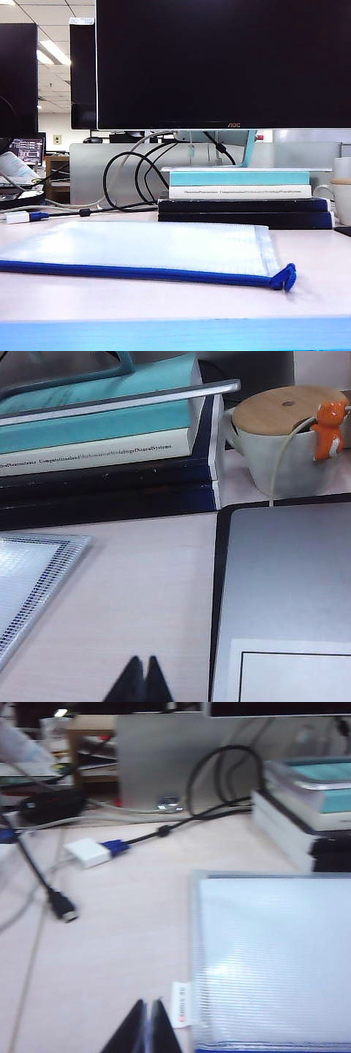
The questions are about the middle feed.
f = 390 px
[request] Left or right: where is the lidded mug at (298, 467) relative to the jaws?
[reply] right
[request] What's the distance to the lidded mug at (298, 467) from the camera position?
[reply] 35.0 centimetres
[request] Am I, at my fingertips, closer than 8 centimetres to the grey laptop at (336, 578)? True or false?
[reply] false
